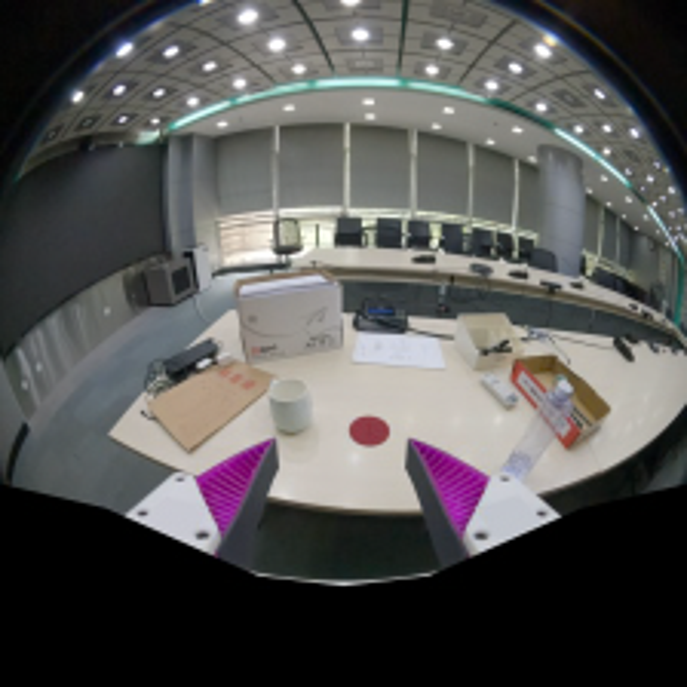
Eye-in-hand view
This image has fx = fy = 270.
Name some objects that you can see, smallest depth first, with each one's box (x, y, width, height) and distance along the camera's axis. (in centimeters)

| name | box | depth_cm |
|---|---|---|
| clear plastic bottle | [500, 377, 74, 105] | 31.9 |
| red round coaster | [350, 417, 40, 31] | 57.6 |
| white mug | [270, 380, 43, 52] | 59.9 |
| brown envelope | [150, 362, 123, 89] | 61.2 |
| white remote control | [482, 374, 36, 34] | 62.9 |
| white cardboard box | [236, 270, 108, 92] | 77.2 |
| beige open box | [454, 313, 67, 58] | 85.6 |
| white paper sheet | [353, 331, 92, 37] | 87.7 |
| black office chair | [528, 248, 30, 25] | 280.4 |
| black office chair | [334, 218, 34, 30] | 449.8 |
| black office chair | [439, 224, 27, 31] | 470.1 |
| black office chair | [374, 218, 28, 30] | 472.9 |
| black office chair | [273, 218, 31, 43] | 482.5 |
| black office chair | [472, 227, 22, 31] | 483.7 |
| black office chair | [405, 221, 27, 27] | 491.4 |
| black office chair | [518, 236, 16, 25] | 505.2 |
| black office chair | [497, 233, 18, 28] | 507.5 |

